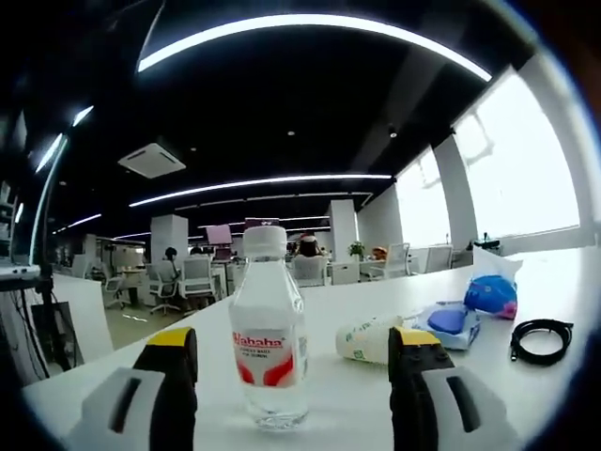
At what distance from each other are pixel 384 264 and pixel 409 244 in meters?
0.52

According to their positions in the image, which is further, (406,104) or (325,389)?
(406,104)

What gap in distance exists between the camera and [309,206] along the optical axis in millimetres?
6093

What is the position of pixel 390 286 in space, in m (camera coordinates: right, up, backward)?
(0.421, -0.215, -0.806)

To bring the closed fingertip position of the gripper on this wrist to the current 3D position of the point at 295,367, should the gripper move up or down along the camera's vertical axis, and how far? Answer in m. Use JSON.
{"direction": "down", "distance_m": 0.038}

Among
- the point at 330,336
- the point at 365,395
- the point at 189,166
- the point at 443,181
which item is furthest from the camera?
the point at 189,166

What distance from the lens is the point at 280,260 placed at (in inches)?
5.55

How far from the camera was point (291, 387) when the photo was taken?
112 mm

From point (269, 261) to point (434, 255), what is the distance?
8.794ft

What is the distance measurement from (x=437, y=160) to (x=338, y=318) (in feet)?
13.39

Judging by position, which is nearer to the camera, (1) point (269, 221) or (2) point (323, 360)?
(2) point (323, 360)

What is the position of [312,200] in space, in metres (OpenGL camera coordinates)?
(0.470, 1.189, -6.098)

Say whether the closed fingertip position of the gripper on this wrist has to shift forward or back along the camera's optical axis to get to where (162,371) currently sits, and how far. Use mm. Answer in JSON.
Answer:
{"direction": "back", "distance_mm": 72}

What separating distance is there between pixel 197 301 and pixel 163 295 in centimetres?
67.4

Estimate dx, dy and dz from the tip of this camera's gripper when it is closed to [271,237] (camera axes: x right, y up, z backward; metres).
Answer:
(-0.015, 0.051, -0.011)

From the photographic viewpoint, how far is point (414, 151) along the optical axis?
12.001ft

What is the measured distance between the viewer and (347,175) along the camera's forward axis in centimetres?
463.8

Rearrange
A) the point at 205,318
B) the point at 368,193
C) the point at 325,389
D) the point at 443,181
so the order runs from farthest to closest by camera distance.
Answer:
1. the point at 368,193
2. the point at 443,181
3. the point at 205,318
4. the point at 325,389

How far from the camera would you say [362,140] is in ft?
11.51

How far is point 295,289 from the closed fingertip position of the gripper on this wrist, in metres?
0.02

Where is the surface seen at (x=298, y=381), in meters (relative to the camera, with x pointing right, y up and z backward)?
(0.001, -0.102, -0.115)

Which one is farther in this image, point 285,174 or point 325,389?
point 285,174

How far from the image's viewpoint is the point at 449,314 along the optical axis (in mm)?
286

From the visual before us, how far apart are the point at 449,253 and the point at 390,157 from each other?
113.30 inches

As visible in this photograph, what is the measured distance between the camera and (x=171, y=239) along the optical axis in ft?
14.43

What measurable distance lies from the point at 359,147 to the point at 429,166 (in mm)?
1631

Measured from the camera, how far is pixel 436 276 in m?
0.81
